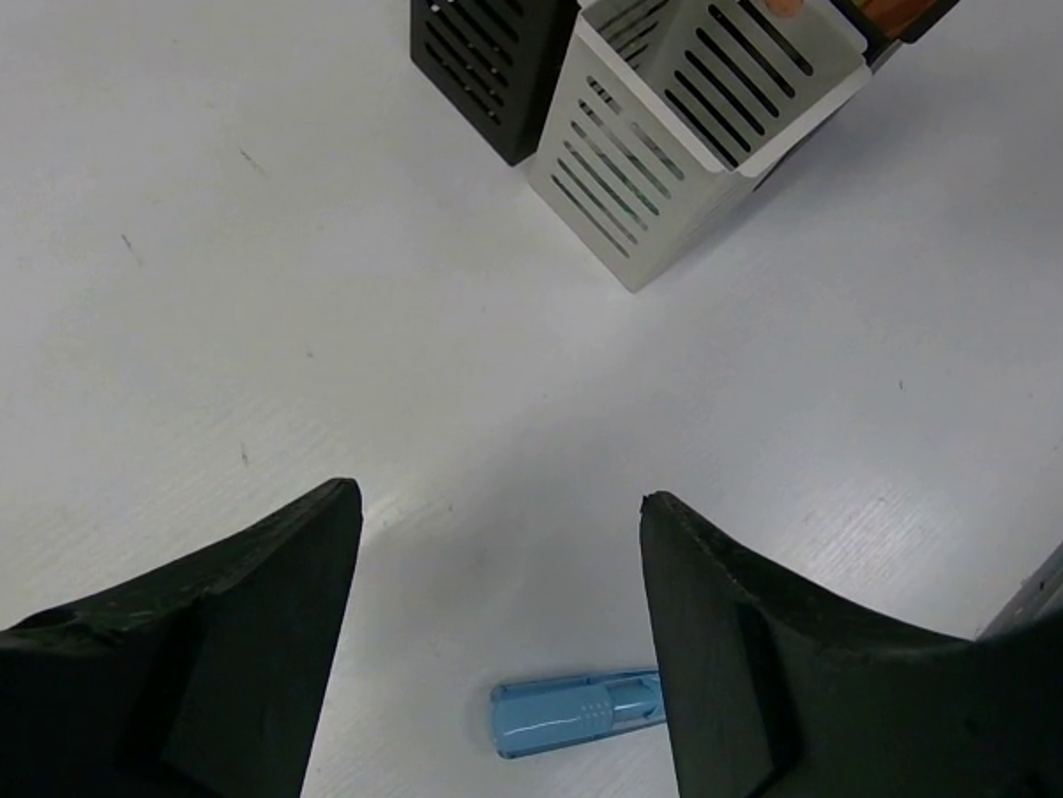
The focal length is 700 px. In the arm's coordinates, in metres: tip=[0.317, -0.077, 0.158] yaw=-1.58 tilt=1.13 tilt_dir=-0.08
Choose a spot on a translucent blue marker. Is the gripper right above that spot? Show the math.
Translucent blue marker: at (537, 717)
Going straight down, the gripper lands at: (459, 546)
Error right in the image ~ 0.032 m
Error up in the image ~ -0.067 m
Image right, in the arm's axes = (cos(yaw), sin(yaw)) = (cos(-1.58), sin(-1.58)) = (-0.009, -1.000)
Image up, in the arm's axes = (-sin(yaw), cos(yaw)) = (1.000, -0.009)
Move = error right * image right + error up * image up = 0.032 * (-0.009, -1.000) + (-0.067) * (1.000, -0.009) = (-0.067, -0.031) m
Target = tip + move = (0.317, -0.077) + (-0.067, -0.031) = (0.250, -0.108) m
Distance to move = sqrt((-0.067)**2 + (-0.031)**2) = 0.074 m
Lined up (within 0.02 m)? 0.074 >= 0.02, so no
